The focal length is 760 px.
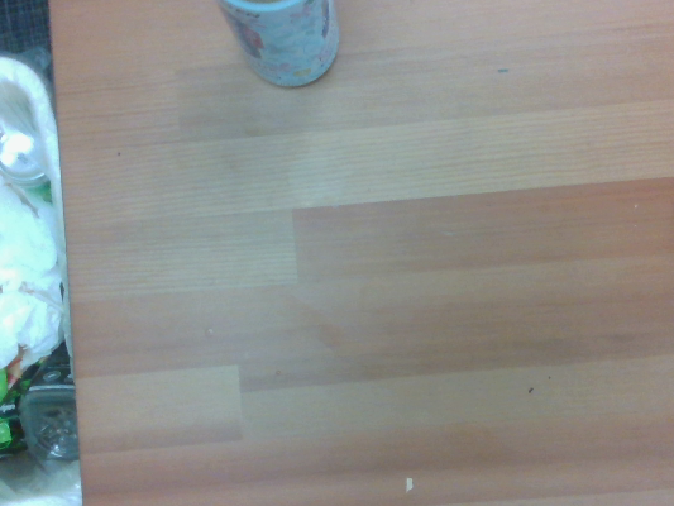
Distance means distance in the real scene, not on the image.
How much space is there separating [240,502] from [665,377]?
0.25 metres

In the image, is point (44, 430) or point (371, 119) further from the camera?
point (44, 430)

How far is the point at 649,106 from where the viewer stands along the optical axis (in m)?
0.43

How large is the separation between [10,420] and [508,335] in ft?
1.53

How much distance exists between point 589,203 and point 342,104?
0.15 m

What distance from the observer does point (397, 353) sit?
43.2cm

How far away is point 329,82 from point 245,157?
2.52 inches

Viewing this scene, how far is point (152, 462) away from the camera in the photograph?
43.1cm

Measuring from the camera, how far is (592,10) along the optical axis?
1.432 ft

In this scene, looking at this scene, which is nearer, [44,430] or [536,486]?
[536,486]

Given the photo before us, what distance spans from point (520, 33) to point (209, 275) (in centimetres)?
22.4

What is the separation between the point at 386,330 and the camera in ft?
1.42

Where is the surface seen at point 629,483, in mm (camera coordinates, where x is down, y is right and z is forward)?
(127, 161, 427)

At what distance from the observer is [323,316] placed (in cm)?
43.3

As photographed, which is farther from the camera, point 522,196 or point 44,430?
point 44,430

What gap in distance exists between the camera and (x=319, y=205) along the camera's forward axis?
17.14 inches

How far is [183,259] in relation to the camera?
436 mm

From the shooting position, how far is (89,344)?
0.43 m

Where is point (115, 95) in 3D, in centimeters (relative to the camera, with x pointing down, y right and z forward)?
(-9.0, -12.6, 43.8)

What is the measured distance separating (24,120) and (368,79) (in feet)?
0.85

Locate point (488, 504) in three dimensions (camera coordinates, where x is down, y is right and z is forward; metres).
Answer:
(0.139, 0.084, 0.427)
